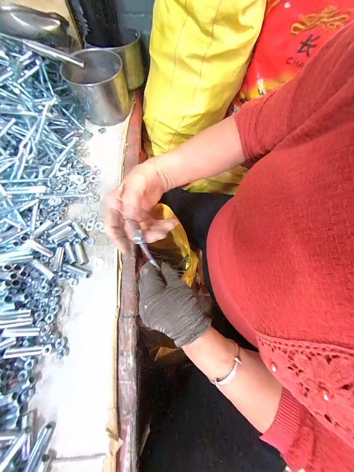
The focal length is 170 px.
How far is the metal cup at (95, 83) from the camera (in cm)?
41.5
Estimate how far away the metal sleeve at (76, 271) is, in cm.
29.4
